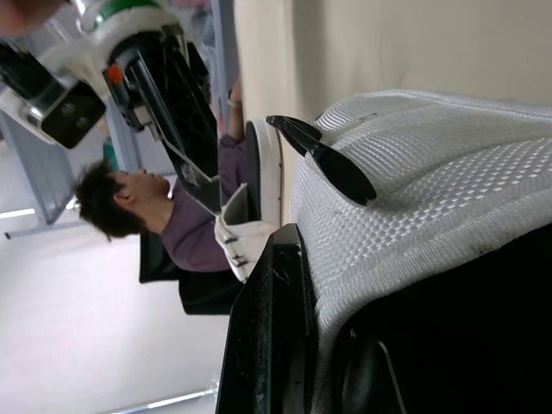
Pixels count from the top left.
is the spot at <226, 245> nearer to camera compared to the spot at <153, 117>
A) No B) Yes
A) No
What's the distance to the spot at <306, 228> from the camera position?
A) 25.3 cm B) 46.4 cm C) 13.8 cm D) 7.5 cm
D) 7.5 cm
Find which of the spot at <523, 128> and the spot at <4, 59> lies farther from the camera.
A) the spot at <4, 59> B) the spot at <523, 128>
A) the spot at <4, 59>
How far would I have to move to get from the spot at <4, 59> to the spot at <523, 128> in a straight line?
A) 46.7 cm B) 22.5 cm C) 10.8 cm D) 97.2 cm
B) 22.5 cm
Tell me the distance from the viewpoint to the spot at <279, 236>.
A) 20.8 cm B) 4.7 cm C) 12.6 cm D) 7.7 cm
D) 7.7 cm
Report the depth value at the spot at <327, 316>.
A) 1.1 cm B) 1.9 cm C) 3.3 cm D) 5.7 cm
D) 5.7 cm
